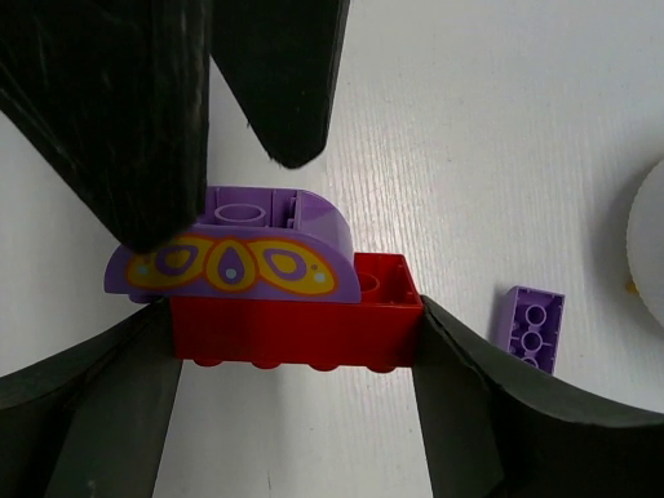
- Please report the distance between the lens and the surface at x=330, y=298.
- 5.0 inches
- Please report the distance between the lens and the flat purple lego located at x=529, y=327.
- 12.2 inches
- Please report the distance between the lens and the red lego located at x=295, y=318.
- 5.1 inches
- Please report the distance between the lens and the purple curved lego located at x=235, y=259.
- 4.7 inches
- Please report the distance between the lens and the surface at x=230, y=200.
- 5.7 inches
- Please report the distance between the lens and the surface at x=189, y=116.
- 2.7 inches
